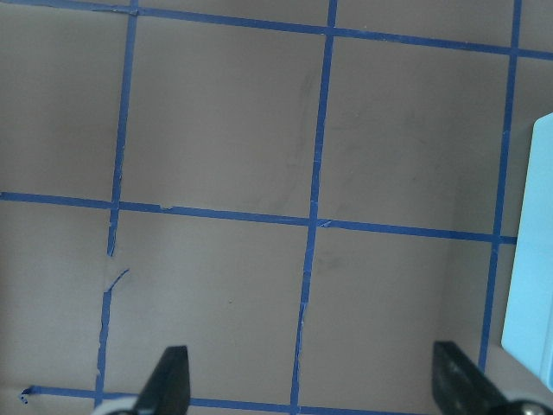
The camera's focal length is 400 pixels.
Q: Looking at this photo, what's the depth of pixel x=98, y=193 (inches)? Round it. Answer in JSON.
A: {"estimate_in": 19}
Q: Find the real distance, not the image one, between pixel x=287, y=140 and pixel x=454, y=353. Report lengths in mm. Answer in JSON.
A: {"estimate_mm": 395}
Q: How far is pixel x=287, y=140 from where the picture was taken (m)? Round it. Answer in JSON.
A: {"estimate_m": 0.50}
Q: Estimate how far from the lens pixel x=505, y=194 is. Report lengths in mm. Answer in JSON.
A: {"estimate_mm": 515}
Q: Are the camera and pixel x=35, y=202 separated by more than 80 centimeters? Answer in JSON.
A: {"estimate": false}
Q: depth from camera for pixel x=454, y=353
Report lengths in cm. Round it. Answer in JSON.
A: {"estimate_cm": 13}
